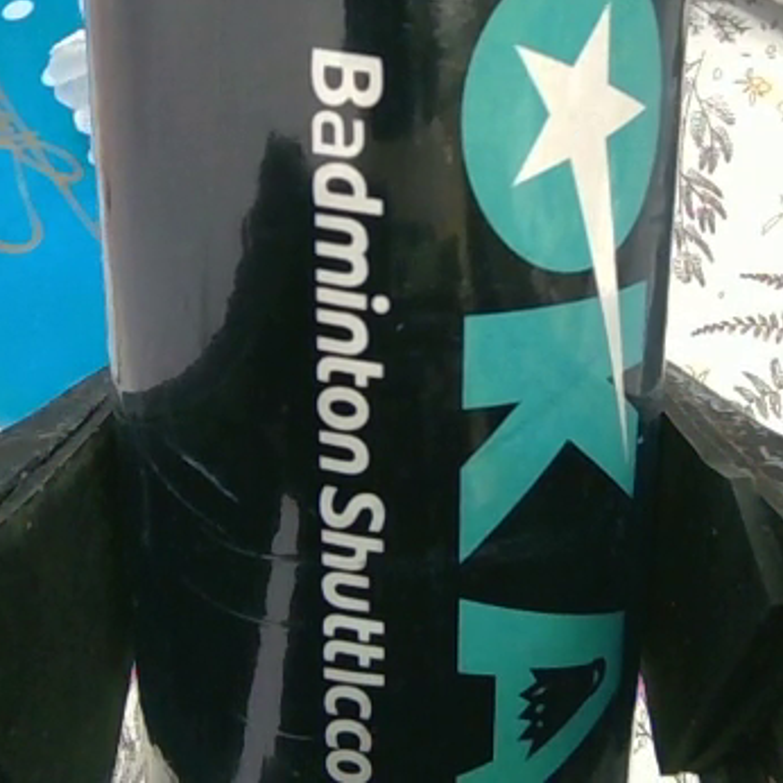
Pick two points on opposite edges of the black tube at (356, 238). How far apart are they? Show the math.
Real size ~ 5.5 cm
Endpoints: (105, 238), (668, 238)
Apparent size = 668 - 105 = 563 px
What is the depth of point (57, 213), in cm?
40.6
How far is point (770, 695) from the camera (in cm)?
8.9
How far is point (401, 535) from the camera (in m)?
0.09
